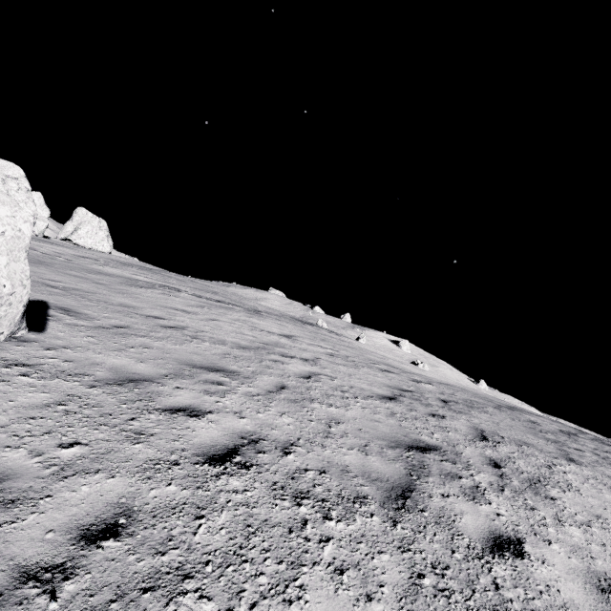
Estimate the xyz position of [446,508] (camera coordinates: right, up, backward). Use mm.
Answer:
(1733, -2497, -3760)

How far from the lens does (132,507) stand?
2.49 metres

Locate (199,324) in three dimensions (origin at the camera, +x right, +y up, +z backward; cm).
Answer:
(-348, -61, -998)

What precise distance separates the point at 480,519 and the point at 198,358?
5.50 m

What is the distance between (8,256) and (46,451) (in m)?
2.55

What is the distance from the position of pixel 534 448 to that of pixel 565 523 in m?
3.27

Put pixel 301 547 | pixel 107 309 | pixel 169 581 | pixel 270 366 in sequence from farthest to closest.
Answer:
pixel 107 309, pixel 270 366, pixel 301 547, pixel 169 581

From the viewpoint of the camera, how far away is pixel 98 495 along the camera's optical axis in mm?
2514

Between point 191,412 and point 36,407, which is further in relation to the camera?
point 191,412

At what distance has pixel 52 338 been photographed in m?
5.37

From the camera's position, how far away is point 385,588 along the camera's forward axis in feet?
8.04

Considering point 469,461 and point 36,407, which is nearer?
point 36,407

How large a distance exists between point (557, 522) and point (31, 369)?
7.40 metres

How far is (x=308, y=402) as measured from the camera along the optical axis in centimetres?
595

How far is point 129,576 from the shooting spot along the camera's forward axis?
1984 millimetres

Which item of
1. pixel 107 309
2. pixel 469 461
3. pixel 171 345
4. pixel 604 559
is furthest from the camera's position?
pixel 107 309

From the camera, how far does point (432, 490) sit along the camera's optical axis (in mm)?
4070

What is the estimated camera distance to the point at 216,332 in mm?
9594

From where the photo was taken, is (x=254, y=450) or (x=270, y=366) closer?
(x=254, y=450)

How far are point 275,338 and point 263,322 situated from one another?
2747mm

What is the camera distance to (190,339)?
26.0 feet

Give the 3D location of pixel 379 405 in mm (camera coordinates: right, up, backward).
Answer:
(1706, -2300, -7043)

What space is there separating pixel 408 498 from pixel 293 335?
9.69 m
